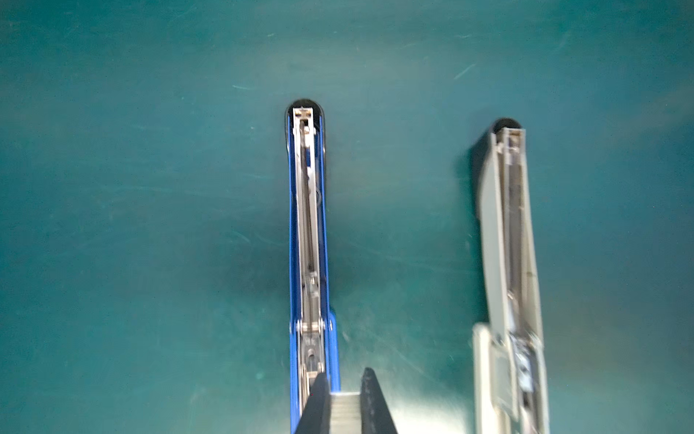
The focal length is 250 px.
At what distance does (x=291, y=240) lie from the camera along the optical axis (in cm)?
17.1

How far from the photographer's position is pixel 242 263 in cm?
17.5

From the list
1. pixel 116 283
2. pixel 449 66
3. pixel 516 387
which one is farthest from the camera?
pixel 449 66

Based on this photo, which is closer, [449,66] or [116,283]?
[116,283]

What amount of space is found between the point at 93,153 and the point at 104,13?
11.4cm

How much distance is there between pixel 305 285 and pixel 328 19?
8.10 inches

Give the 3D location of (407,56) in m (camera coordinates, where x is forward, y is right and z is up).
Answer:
(0.212, 0.051, 0.124)

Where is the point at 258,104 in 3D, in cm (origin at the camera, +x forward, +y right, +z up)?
(19.9, -7.1, 8.3)

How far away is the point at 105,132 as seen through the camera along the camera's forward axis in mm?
190

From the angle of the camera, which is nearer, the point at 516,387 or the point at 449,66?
the point at 516,387

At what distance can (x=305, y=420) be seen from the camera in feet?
0.215

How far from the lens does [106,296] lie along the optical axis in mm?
167

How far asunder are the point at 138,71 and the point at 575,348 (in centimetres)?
38.6

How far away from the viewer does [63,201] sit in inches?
7.03

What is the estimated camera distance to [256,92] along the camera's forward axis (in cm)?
20.1

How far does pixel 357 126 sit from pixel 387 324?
0.142 meters

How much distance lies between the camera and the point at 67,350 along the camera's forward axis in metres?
0.160
